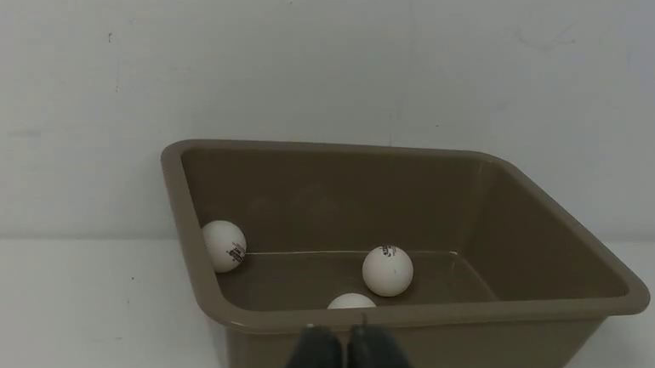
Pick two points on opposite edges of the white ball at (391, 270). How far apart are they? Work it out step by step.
True size ≈ 3.8 cm
Edges: (362, 270), (412, 270)
Size in pixels = 412 - 362 = 50 px
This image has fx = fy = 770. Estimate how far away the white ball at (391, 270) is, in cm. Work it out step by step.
Distance from the camera = focal length · true size / size in pixels = 770 · 3.8 / 50 = 58.5 cm
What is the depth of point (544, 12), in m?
0.614
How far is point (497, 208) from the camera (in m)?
0.640
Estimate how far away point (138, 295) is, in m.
0.556
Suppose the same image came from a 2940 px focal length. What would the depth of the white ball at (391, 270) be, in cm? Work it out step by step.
Distance from the camera = focal length · true size / size in pixels = 2940 · 3.8 / 50 = 223.4 cm
